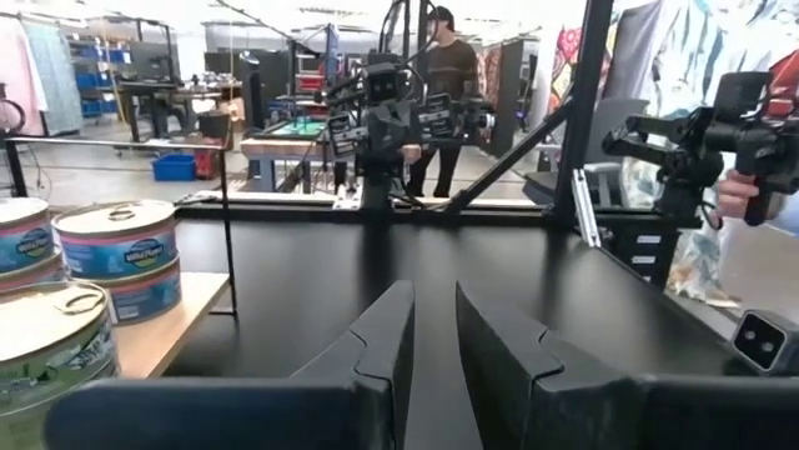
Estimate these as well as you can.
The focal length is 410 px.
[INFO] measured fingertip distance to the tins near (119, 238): 31.5 cm
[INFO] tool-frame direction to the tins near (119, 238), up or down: down
